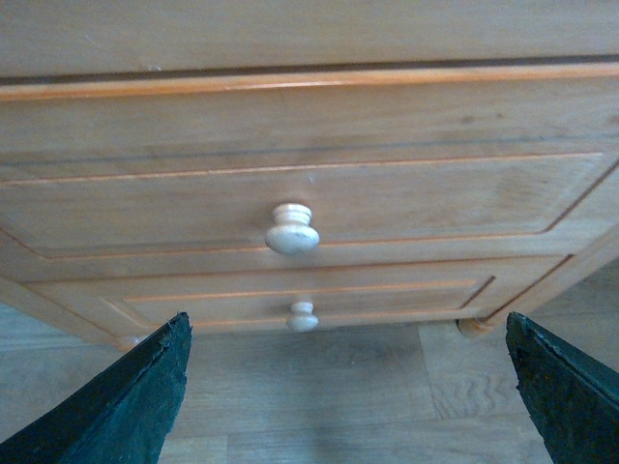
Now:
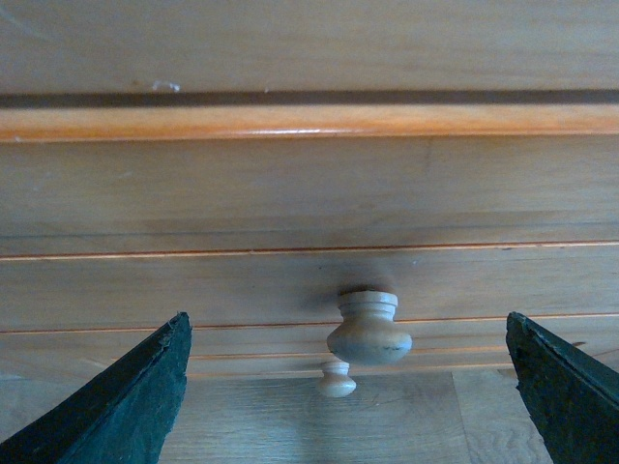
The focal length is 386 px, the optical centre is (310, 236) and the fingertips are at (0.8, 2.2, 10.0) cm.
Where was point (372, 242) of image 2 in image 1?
[279, 161]
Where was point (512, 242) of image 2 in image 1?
[364, 161]
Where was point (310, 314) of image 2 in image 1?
[261, 232]
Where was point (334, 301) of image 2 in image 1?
[270, 214]
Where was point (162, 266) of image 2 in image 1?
[158, 183]
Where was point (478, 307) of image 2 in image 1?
[377, 226]
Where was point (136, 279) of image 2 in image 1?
[141, 197]
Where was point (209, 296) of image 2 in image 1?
[189, 213]
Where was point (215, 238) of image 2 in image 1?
[187, 160]
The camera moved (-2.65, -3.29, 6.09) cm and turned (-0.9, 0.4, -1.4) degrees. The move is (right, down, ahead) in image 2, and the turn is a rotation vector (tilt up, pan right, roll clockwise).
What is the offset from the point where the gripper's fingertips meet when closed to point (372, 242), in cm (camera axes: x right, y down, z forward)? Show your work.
In image 1: (279, 161)
Lens distortion: small
With the camera's turn undone = (279, 161) rotated by (0.9, -0.4, 1.4) degrees = (278, 154)
Shift in x = 278 - 372 = -94 px
Pixels from centre = 278 - 310 = -32 px
Depth = (focal length * move right - pixels from centre * move ahead) / shift = (386 * (-2.65) - (-32) * 6.09) / (-94) = (-1022.9 - (-194.88)) / (-94) = -828.02 / (-94) = 8.8 cm
Right of the camera = (x - centre x) * depth / focal length = (372 - 310) * 8.8 / 386 = 1.4 cm
Down from the camera = (y - centre y) * depth / focal length = (242 - 236) * 8.8 / 386 = 0.1 cm
From the fingertips = (right, down, depth) - fingertips = (1.4, 0.1, 8.8) - (0.8, 2.2, 10.0) = (0.6, -2.1, -1.2) cm
Would the fingertips close on that exact spot? no
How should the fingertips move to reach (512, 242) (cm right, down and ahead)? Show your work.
In image 1: (364, 161)
Lens distortion: small
With the camera's turn undone = (364, 161) rotated by (0.9, -0.4, 1.4) degrees = (363, 156)
Shift in x = 363 - 512 = -149 px
Pixels from centre = 363 - 310 = 53 px
Depth = (focal length * move right - pixels from centre * move ahead) / shift = (386 * (-2.65) - 53 * 6.09) / (-149) = (-1022.9 - 322.77) / (-149) = -1345.67 / (-149) = 9.0 cm
Right of the camera = (x - centre x) * depth / focal length = (512 - 310) * 9.0 / 386 = 4.7 cm
Down from the camera = (y - centre y) * depth / focal length = (242 - 236) * 9.0 / 386 = 0.1 cm
From the fingertips = (right, down, depth) - fingertips = (4.7, 0.1, 9.0) - (0.8, 2.2, 10.0) = (3.9, -2.1, -1.0) cm
Would the fingertips close on that exact spot? no
